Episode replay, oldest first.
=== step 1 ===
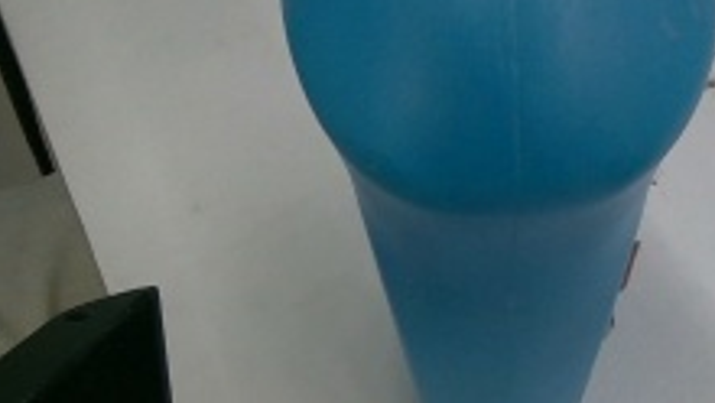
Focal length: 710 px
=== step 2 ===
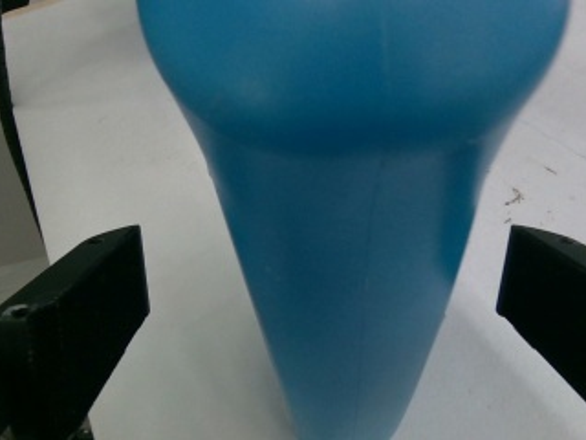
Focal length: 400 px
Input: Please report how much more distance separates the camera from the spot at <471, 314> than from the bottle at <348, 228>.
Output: 137 mm
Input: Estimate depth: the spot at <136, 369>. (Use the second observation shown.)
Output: 180 mm
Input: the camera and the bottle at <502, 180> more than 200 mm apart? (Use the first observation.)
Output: no
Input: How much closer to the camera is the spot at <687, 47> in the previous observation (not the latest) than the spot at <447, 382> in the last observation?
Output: 94 mm
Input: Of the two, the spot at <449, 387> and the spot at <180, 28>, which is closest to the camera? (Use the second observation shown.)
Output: the spot at <180, 28>
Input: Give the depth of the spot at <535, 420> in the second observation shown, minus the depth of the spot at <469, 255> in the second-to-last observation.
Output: 70 mm
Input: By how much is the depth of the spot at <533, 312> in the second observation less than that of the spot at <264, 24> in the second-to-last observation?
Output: 226 mm
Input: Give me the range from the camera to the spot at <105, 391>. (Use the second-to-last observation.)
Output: 81 mm
